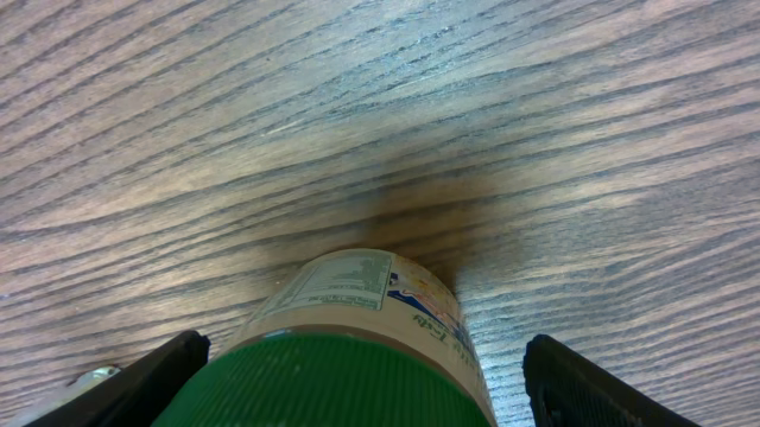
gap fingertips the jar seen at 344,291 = 2.0 cm.
